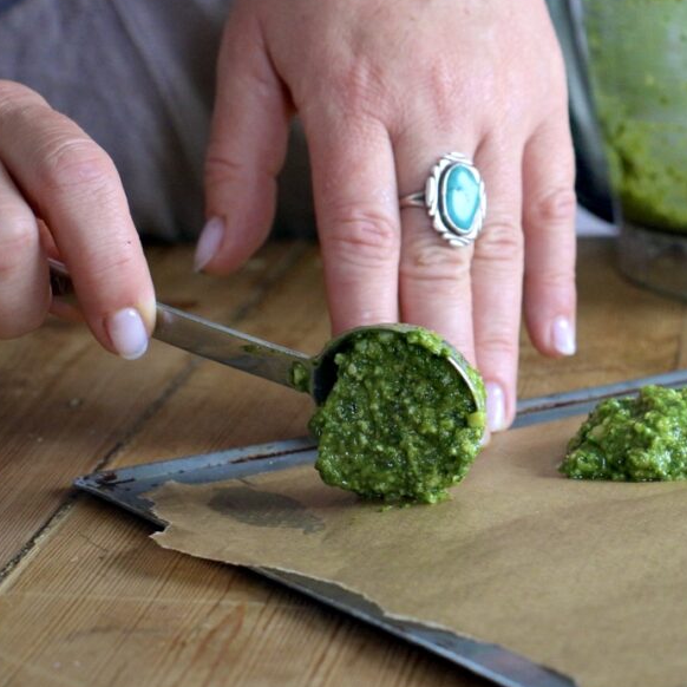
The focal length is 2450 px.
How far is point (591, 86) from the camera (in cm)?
86.1
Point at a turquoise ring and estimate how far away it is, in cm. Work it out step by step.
Location: (452, 200)
Opposite edges: (447, 152), (459, 247)
Size in the image = sqrt((459 - 447)**2 + (247 - 152)**2) = 96 px
Real size ~ 2.7 cm
Distance = focal length * real size / size in the image = 2450 * 2.7 / 96 = 68.9 cm
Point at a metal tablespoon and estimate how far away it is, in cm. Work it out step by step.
Location: (256, 347)
Opposite edges: (53, 293), (484, 401)
Size in the image = sqrt((484 - 53)**2 + (401 - 293)**2) = 444 px
Real size ~ 12.1 cm
Distance = focal length * real size / size in the image = 2450 * 12.1 / 444 = 66.8 cm
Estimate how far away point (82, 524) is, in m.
0.646
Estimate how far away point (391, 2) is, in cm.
70.0
